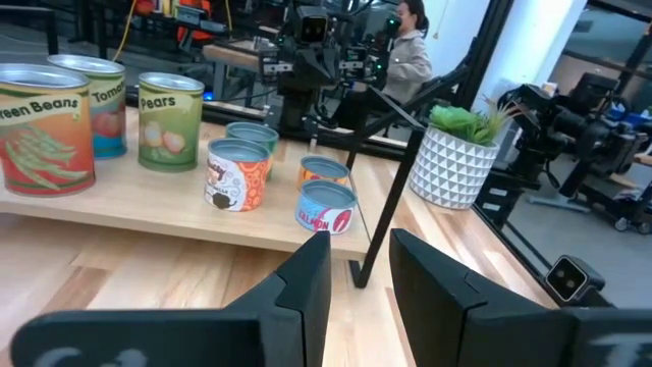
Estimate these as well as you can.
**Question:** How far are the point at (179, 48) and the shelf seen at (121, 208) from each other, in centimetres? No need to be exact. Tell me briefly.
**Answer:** The distance separating the point at (179, 48) and the shelf seen at (121, 208) is roughly 387cm.

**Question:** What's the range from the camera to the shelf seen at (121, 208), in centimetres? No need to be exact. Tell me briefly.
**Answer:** From the viewpoint of this photo, the shelf seen at (121, 208) is 30cm away.

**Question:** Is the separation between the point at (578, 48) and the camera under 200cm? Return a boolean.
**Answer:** False

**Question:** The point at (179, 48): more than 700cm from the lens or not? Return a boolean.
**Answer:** False

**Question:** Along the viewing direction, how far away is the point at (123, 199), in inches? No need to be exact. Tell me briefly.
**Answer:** In camera coordinates, the point at (123, 199) has a depth of 12in.

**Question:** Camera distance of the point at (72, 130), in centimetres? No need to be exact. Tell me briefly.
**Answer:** The point at (72, 130) appears at a camera distance of 28cm.

